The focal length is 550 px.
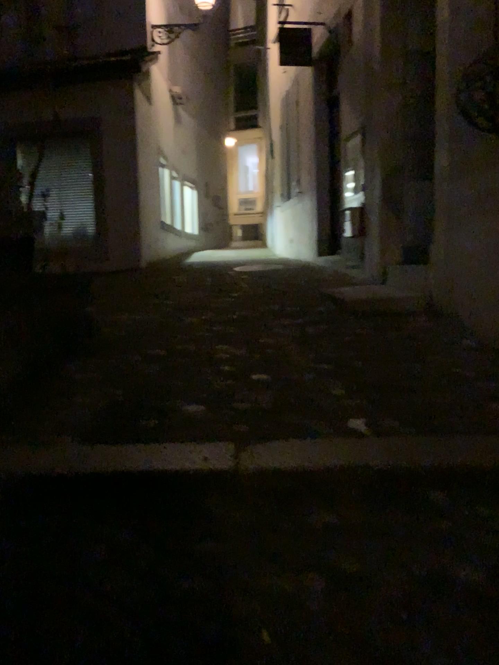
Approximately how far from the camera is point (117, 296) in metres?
4.85

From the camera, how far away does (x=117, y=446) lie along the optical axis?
2.20m

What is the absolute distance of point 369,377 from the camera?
3.00 metres

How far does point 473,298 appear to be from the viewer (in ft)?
11.9

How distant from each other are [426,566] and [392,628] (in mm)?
271

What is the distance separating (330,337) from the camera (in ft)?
12.1

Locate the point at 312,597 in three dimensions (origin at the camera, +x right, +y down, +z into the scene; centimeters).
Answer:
(17, 75, 152)

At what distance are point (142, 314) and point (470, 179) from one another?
2.51 metres

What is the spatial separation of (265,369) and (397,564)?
1.58m

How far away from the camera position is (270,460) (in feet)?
6.92

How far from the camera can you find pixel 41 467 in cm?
205

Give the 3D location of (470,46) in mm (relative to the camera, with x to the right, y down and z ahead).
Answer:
(1456, -1827, 3625)

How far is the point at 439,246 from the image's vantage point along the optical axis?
163 inches

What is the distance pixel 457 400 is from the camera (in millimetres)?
2686

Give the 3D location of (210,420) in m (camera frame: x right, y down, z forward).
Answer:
(-0.17, 0.43, 2.45)

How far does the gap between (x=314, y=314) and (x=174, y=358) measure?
1.44 m

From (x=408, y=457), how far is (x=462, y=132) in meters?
2.51
